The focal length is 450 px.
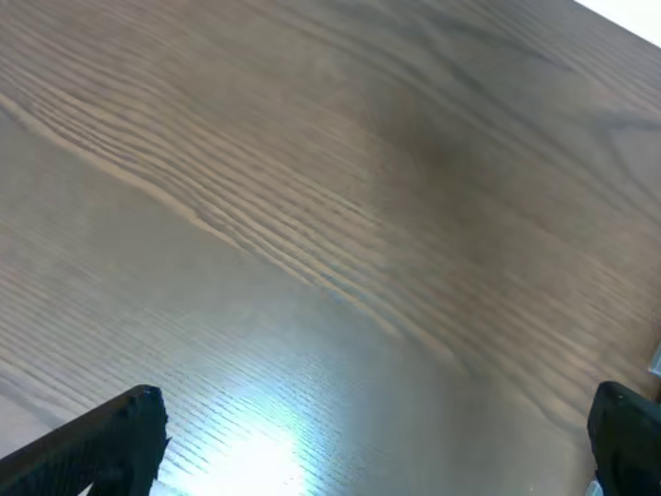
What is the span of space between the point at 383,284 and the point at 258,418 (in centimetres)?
14.8

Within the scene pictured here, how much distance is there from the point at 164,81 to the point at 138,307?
0.637ft

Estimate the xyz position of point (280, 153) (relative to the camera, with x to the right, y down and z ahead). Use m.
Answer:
(-0.042, -0.081, 0.390)

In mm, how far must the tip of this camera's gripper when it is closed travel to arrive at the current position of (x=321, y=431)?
291

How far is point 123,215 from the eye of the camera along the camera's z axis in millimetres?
384

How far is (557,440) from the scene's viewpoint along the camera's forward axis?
359 mm

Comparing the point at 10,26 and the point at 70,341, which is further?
the point at 10,26

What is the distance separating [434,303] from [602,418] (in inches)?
11.56

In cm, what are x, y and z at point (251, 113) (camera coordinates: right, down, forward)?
(-6.8, -11.6, 39.4)

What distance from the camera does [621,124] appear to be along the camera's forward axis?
0.390 meters

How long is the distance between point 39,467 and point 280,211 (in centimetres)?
32.1

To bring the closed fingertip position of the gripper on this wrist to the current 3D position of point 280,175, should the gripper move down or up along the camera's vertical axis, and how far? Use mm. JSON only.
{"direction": "up", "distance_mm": 96}

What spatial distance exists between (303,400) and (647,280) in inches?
12.53

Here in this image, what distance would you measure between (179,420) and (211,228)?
0.157 meters

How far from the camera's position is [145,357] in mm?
370

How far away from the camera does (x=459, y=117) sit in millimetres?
392

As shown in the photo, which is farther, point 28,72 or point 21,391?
point 28,72

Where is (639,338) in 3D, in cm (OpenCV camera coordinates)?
(27.1, 7.9, 36.8)

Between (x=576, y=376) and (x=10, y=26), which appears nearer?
(x=576, y=376)

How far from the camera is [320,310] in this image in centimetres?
37.3

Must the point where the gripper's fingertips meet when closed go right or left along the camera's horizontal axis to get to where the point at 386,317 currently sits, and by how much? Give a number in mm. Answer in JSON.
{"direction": "right", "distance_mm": 40}

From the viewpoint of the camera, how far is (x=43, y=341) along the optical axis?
373mm

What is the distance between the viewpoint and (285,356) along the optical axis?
369 millimetres

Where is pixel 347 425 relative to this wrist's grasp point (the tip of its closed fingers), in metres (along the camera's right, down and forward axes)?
(0.008, 0.110, 0.267)

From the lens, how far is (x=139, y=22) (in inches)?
15.94
